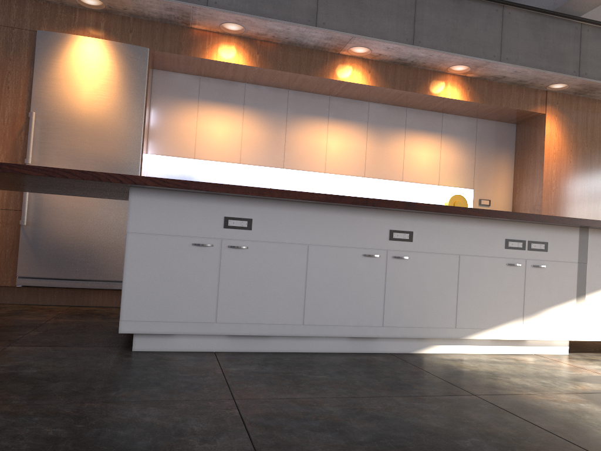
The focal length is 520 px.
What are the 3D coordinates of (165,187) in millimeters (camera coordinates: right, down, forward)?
(-847, -268, 2796)

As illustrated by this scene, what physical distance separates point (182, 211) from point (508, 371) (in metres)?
2.07

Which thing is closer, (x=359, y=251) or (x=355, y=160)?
(x=359, y=251)

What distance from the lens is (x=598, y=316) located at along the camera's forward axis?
3.74 m

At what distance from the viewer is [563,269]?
3656 millimetres

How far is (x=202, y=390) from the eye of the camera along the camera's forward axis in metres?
2.19

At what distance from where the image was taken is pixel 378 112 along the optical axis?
20.2 ft

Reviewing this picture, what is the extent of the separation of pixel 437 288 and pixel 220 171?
3.30 meters

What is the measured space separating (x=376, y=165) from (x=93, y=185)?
3777 millimetres

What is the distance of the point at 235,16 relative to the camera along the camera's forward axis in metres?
4.73

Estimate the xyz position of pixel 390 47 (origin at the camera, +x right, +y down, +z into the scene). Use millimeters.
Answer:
(672, -1894, 5195)

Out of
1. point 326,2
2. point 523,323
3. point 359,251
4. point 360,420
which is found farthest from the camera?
point 326,2

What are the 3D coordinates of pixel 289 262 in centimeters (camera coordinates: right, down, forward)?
(-20, 15, 310)

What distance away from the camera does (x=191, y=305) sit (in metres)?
2.94

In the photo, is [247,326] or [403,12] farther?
[403,12]

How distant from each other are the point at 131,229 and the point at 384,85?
359 cm

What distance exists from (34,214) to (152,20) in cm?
209

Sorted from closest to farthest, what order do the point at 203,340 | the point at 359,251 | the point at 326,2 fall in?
1. the point at 203,340
2. the point at 359,251
3. the point at 326,2

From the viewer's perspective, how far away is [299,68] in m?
5.32

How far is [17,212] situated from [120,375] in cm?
296

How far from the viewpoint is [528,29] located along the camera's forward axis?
5.53 meters

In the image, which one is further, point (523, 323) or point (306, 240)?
point (523, 323)

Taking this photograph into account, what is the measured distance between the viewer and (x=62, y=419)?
1.73 metres
